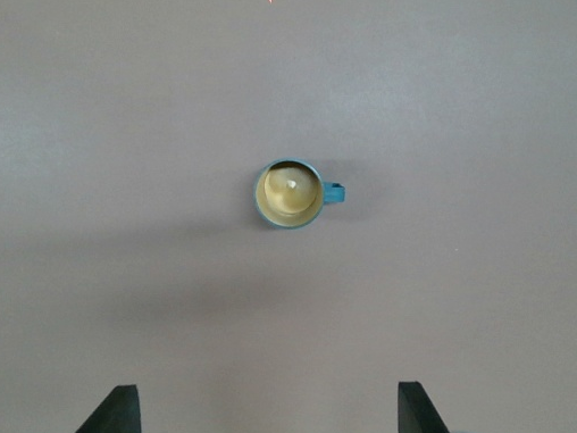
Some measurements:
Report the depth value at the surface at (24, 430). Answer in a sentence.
It's about 66.5 cm away.

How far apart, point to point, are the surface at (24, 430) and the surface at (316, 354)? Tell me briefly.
approx 46.4 cm

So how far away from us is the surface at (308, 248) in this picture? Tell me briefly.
Maybe 60.8 cm.

